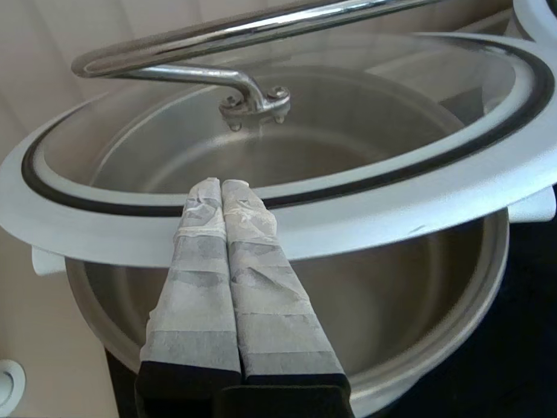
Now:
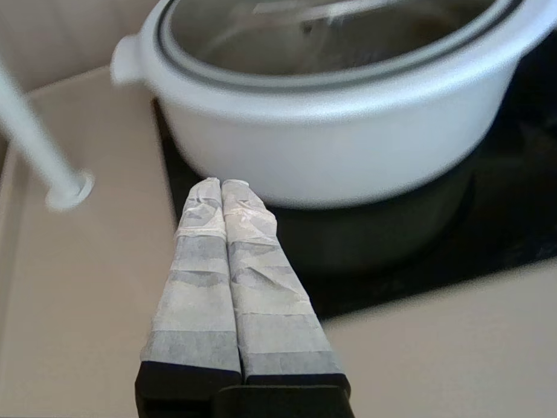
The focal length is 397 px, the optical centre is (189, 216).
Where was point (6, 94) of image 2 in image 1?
out of view
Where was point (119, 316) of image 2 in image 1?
out of view
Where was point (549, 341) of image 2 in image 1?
out of view
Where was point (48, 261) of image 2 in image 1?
out of view
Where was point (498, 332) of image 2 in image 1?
out of view
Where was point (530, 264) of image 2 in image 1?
out of view
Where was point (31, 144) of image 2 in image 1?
out of view
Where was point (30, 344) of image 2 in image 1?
out of view
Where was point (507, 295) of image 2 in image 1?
out of view
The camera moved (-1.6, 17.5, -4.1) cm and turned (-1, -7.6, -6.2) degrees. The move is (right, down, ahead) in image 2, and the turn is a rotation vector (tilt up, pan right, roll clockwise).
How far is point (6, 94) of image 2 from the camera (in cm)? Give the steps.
Same point in image 1: out of view, so can't triangulate
Depth ≈ 34.2 cm
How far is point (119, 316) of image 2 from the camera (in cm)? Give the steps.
Same point in image 1: out of view, so can't triangulate
Depth ≈ 32.8 cm
